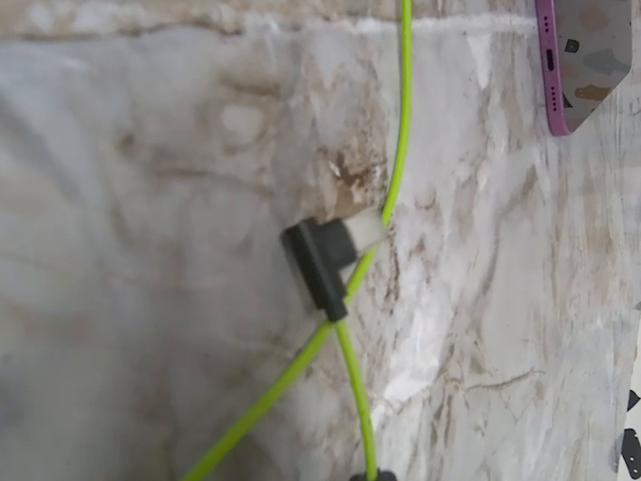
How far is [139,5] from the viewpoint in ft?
0.220

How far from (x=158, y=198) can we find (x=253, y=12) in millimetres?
37

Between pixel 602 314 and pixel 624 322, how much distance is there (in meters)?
0.097

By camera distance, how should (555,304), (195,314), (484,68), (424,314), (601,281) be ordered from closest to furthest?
1. (195,314)
2. (424,314)
3. (484,68)
4. (555,304)
5. (601,281)

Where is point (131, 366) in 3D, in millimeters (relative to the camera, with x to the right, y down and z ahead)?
(-29, 19, 67)

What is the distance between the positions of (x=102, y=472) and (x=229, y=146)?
0.173 feet

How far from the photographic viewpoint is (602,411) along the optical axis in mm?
300

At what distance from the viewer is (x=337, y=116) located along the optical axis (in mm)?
94

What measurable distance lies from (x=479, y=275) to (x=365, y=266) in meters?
0.066

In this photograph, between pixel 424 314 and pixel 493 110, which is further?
pixel 493 110

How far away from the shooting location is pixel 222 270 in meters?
0.076

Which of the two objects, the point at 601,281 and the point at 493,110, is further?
the point at 601,281

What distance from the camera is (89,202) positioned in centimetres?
6.3

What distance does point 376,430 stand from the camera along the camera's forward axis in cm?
10.6

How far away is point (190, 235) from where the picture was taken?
0.073 m

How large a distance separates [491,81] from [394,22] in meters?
0.057

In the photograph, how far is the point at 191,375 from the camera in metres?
0.073

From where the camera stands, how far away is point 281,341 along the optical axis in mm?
85

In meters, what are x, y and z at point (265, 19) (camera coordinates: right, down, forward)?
(-0.010, -0.039, 0.082)

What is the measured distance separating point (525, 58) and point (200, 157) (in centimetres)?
15.3

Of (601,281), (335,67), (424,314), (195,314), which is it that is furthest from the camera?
(601,281)

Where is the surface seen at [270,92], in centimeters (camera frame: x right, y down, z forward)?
(-0.9, -2.7, 8.3)

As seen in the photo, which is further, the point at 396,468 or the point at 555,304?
the point at 555,304
